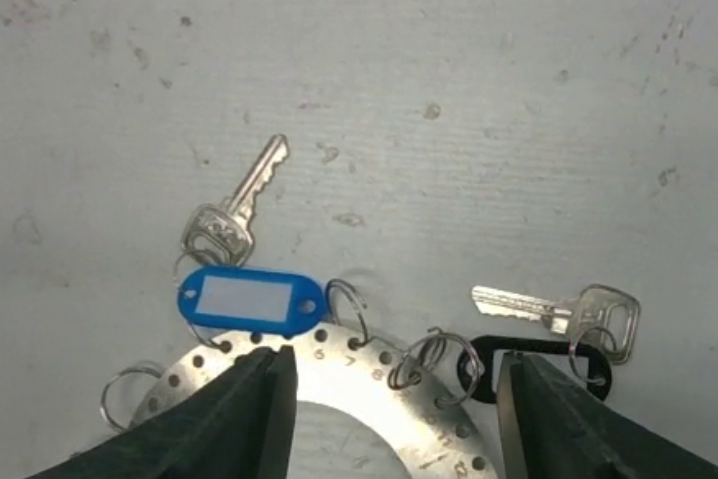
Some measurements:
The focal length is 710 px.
**As seen from the camera, a string stretched from the gripper to the blue-tagged key at (233, 297) would run in which direction, right or left?**
Left

**A vertical partition drawn in the image halfway between the silver key at (218, 227) and the black key tag at (586, 355) splits the picture in two. Which part holds the silver key at (218, 227): left or right?**
Left

**To slide the blue-tagged key at (233, 297) toward the black key tag at (586, 355), which way do I push it, right or left, from the camera's view?**
Right

**Is the silver key at (218, 227)'s pixel x-coordinate greater than half the image width?**
No

